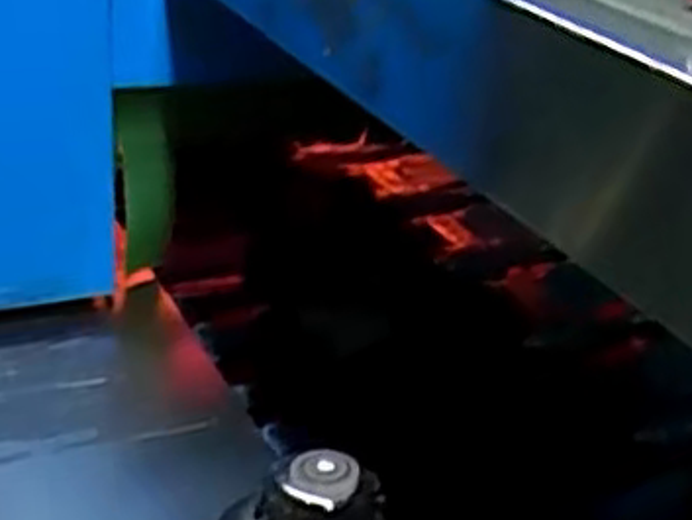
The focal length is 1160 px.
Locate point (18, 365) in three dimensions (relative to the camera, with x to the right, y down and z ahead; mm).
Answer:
(-267, 87, 1004)

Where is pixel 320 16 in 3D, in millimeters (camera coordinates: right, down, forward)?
(-14, -139, 668)

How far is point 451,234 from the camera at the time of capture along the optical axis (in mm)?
1336

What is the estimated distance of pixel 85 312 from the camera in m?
1.084

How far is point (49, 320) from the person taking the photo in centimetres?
107.3

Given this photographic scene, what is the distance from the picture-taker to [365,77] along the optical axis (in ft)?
2.030

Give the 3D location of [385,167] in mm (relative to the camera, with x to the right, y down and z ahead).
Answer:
(51, -118, 1493)

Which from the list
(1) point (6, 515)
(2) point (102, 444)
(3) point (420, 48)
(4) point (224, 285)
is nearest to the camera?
(3) point (420, 48)

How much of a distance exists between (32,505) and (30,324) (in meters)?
0.277

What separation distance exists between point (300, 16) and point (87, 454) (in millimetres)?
381

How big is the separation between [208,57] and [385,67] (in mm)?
401

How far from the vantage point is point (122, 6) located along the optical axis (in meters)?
0.967

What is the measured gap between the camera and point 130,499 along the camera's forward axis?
84.5 cm

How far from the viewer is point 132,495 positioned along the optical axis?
33.47 inches

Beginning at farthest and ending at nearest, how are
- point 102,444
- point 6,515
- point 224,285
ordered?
point 224,285 > point 102,444 > point 6,515

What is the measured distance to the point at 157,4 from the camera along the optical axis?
96.4 centimetres

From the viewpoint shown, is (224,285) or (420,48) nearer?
(420,48)

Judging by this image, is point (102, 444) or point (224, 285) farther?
point (224, 285)

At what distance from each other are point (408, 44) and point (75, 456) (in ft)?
1.532

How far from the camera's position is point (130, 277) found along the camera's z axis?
1.131m

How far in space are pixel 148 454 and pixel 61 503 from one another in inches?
3.10
